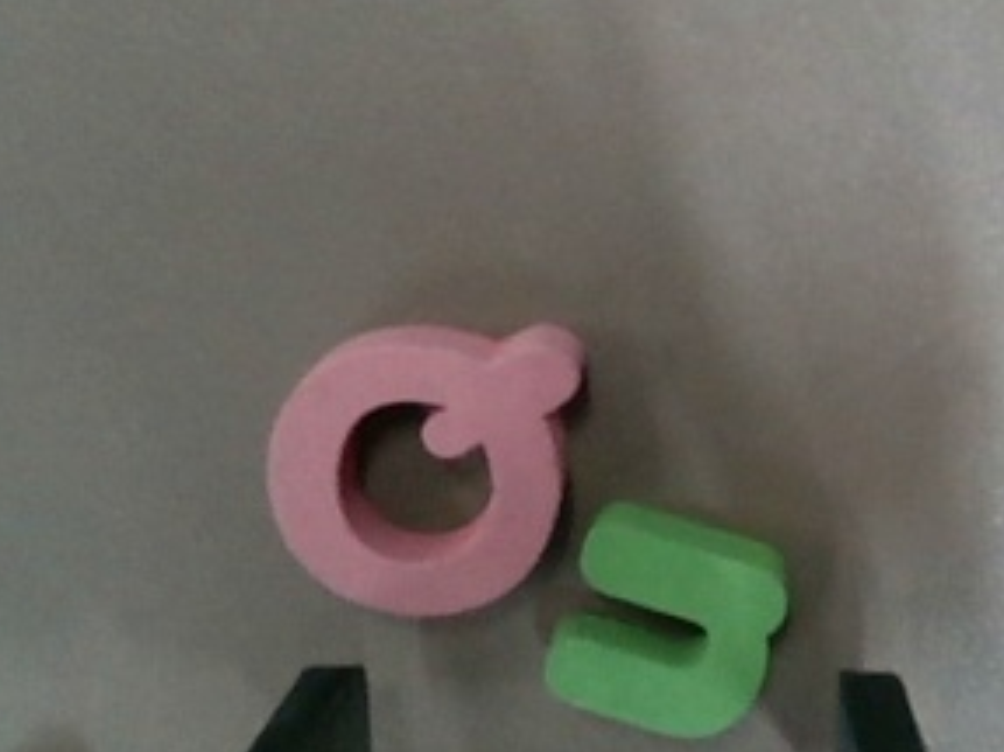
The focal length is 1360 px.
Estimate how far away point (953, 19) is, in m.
0.145
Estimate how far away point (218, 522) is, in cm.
16.0
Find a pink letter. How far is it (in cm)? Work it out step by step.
Location: (498, 393)
Endpoints: (271, 472), (561, 472)
Size in the image = 561 - 271 = 290 px
Physical size ≈ 3.2 cm
Distance = focal length × physical size / size in the image = 1360 × 3.2 / 290 = 15.0 cm
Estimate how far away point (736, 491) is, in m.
0.157
